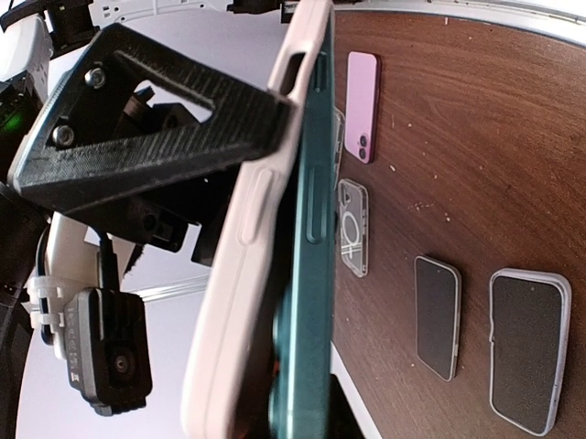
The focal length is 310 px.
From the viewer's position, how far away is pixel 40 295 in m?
0.098

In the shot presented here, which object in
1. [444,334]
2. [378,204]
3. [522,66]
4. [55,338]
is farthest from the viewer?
[378,204]

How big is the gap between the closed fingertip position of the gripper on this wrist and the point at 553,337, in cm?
19.9

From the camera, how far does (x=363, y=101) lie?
14.43 inches

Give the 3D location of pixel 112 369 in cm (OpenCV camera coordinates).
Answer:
(-7.6, 5.7, 9.9)

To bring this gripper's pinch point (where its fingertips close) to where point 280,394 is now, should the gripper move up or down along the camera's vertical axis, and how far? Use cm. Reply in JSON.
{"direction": "up", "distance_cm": 2.1}

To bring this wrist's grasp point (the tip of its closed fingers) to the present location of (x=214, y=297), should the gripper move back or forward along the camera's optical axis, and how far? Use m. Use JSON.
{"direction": "back", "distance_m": 0.033}

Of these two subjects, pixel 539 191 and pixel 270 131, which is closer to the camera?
pixel 270 131

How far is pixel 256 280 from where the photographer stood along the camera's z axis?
61 mm

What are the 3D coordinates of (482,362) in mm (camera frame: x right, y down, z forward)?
(183, 136, 256)

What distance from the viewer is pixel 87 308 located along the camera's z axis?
9.6 cm

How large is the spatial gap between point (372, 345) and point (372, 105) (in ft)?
1.297

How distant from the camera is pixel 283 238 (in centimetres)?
6.9

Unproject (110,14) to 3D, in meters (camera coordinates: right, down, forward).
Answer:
(-0.250, -0.281, 0.282)

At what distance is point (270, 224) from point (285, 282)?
1.3 cm

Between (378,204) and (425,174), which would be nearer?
(425,174)

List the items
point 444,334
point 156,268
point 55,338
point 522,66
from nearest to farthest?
point 55,338, point 522,66, point 444,334, point 156,268

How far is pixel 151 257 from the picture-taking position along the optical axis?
2.726 ft

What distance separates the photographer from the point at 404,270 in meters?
0.378

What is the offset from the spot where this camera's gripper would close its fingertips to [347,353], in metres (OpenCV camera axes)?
(0.102, 0.225, 0.554)

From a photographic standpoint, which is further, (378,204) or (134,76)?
(378,204)

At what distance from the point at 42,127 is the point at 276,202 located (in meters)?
0.077

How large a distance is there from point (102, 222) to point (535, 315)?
0.900ft

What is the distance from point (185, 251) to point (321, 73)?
857mm

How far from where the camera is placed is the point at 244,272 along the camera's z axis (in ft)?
0.200

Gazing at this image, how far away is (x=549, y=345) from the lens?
0.550ft

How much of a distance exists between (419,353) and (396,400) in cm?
16.2
